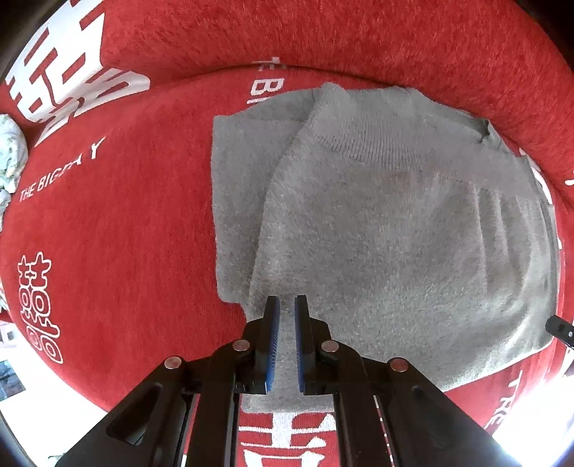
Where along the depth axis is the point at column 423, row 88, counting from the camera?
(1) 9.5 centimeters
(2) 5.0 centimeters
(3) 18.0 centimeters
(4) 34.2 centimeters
3
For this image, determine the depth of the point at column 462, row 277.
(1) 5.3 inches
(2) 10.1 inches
1
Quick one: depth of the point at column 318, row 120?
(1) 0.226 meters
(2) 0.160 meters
2
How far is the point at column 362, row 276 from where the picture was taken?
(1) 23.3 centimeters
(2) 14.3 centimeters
2
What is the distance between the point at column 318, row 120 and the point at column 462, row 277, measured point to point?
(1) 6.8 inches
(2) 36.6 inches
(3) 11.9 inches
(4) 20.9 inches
1
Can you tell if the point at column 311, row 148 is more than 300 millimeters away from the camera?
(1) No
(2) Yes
1
